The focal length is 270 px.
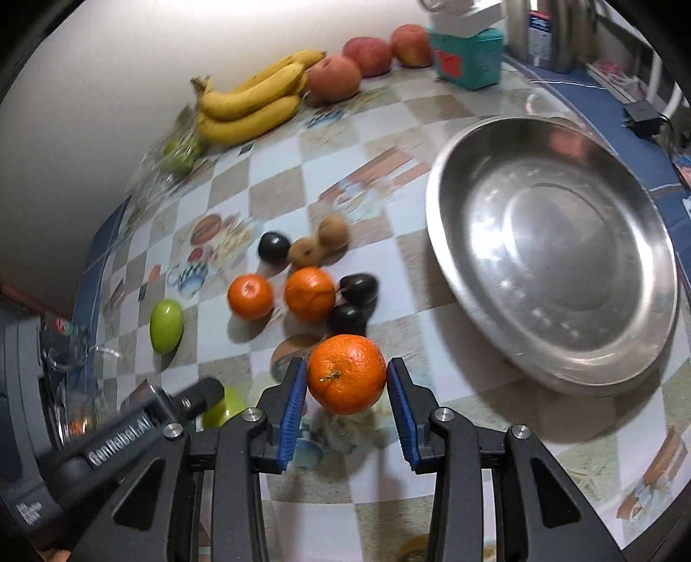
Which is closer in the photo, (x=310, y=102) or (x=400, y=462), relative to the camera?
(x=400, y=462)

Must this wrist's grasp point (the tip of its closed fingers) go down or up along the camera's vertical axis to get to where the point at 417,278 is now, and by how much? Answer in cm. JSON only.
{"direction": "up", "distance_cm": 5.0}

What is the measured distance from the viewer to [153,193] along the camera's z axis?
39.4 cm

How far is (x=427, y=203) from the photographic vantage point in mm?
170

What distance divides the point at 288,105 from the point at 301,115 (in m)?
0.024

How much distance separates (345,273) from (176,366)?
212 mm

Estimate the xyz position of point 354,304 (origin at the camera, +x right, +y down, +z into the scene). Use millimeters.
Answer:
(8, 5, 185)

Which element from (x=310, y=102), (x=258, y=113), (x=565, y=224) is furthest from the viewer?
(x=310, y=102)

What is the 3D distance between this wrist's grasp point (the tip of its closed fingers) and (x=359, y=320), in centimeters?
5.7

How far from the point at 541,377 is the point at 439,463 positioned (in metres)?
0.112

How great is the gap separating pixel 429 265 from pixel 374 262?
0.139 feet

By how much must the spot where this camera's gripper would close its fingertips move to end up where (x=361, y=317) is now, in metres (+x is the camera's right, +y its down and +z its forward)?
(0.011, -0.022, 0.054)

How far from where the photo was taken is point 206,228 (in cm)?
28.7

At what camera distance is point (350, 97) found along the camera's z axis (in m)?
0.279

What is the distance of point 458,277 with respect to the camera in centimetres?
15.4

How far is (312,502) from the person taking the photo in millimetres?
159

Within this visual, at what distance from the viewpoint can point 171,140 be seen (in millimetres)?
378

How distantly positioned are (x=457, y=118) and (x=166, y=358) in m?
0.421

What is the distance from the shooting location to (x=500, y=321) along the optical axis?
15.8 centimetres

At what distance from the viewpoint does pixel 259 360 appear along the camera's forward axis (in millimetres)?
211

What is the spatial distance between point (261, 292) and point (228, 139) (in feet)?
0.889

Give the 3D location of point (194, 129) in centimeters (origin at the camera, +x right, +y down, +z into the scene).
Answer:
(-23.7, -26.8, 31.0)

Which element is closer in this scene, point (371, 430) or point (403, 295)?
point (371, 430)

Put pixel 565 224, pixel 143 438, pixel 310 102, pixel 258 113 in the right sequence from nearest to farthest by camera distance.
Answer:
pixel 143 438 < pixel 565 224 < pixel 258 113 < pixel 310 102

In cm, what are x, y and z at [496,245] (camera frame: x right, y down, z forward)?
(11.5, -3.9, 17.3)

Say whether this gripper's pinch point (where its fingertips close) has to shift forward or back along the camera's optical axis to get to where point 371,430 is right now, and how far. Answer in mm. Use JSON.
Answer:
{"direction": "forward", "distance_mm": 37}

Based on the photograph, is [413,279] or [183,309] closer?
[413,279]
